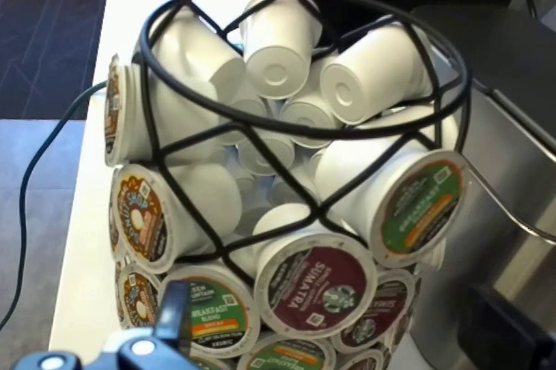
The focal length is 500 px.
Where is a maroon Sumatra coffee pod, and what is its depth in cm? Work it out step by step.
Location: (356, 338)
Endpoints: (348, 352), (408, 271)
Apparent size = √((408 - 348)² + (352 - 271)²) = 101 px
Physical size ≈ 4.9 cm
Distance from the camera = focal length × physical size / apparent size = 500 × 4.9 / 101 = 24.3 cm
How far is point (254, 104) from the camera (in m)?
0.29
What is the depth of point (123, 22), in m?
0.84
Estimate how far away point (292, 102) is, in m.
0.30
